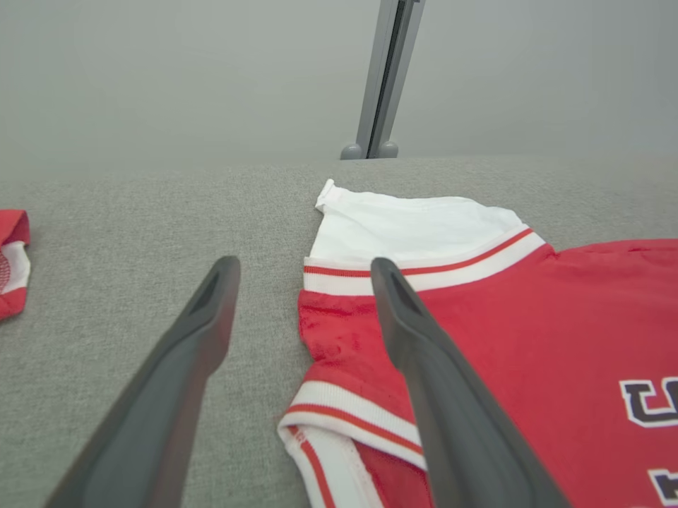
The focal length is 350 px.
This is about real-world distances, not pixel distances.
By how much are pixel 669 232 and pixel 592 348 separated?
0.186 meters

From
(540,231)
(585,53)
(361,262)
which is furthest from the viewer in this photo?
(585,53)

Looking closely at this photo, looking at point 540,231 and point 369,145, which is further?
point 369,145

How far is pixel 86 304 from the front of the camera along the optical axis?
17.5 centimetres

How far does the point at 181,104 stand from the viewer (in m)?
0.510

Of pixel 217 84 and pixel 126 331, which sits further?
pixel 217 84

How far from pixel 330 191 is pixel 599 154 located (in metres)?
0.830

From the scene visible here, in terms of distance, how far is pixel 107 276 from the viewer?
19.2cm

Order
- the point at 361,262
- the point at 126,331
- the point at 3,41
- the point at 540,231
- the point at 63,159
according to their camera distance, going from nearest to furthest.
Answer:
1. the point at 126,331
2. the point at 361,262
3. the point at 540,231
4. the point at 3,41
5. the point at 63,159

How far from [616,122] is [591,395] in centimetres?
83.6

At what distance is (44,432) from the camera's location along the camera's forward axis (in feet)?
0.422

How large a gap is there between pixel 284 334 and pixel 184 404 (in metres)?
0.111

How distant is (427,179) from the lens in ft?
1.055

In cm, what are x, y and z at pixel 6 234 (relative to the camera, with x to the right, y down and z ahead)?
(-19.1, -1.1, 18.1)

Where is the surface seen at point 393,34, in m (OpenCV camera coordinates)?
(0.085, -0.345, 0.535)

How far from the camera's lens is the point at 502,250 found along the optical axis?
0.764 feet

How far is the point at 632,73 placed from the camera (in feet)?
2.235

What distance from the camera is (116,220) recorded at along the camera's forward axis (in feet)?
0.757

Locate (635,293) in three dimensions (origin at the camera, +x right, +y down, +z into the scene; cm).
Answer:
(18.6, 2.5, 22.4)

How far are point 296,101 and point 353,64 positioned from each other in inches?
4.18

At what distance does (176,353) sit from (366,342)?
112mm

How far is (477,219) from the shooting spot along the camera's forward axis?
25.3cm

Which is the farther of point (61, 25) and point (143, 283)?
point (61, 25)
